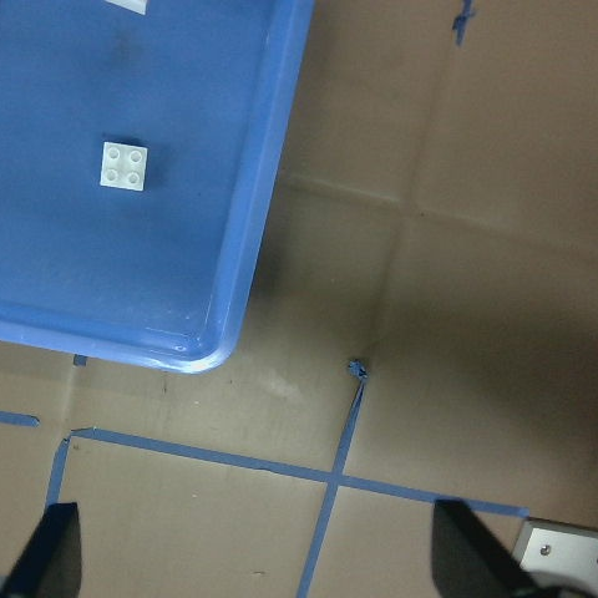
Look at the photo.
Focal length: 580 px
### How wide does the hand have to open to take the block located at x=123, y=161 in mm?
32 millimeters

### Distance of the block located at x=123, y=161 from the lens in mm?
426 millimeters

